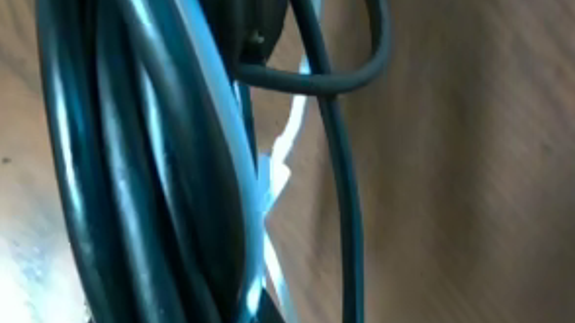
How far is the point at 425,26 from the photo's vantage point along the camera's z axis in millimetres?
318

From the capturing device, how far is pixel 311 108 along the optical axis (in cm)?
30.0

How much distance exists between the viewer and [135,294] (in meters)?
0.076

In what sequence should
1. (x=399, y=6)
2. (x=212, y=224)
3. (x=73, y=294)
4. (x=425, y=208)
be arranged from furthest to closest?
(x=399, y=6)
(x=425, y=208)
(x=73, y=294)
(x=212, y=224)

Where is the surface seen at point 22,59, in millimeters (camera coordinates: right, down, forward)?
(-127, -49, 287)

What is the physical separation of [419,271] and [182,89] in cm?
22.9

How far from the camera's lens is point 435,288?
286mm

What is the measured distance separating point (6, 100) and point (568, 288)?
25.9 centimetres

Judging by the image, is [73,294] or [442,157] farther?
[442,157]

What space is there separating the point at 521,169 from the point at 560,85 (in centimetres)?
4.6

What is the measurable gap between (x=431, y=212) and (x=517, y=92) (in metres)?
0.071

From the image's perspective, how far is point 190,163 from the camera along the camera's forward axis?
0.253 ft

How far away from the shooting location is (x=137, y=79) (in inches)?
3.08

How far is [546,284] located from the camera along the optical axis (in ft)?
0.961

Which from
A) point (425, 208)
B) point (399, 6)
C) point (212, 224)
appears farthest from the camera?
point (399, 6)

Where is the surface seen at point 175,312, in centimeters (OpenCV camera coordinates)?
(-1.4, 1.8, 7.7)

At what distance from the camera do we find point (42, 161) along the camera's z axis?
276 mm

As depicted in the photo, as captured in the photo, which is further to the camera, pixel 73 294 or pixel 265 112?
pixel 265 112

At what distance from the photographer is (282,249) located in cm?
28.1

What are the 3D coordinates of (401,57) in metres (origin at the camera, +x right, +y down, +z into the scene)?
(0.052, -0.049, 0.312)

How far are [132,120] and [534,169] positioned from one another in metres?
0.261

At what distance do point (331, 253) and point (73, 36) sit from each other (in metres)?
0.219

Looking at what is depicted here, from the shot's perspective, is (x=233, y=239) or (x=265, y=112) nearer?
(x=233, y=239)
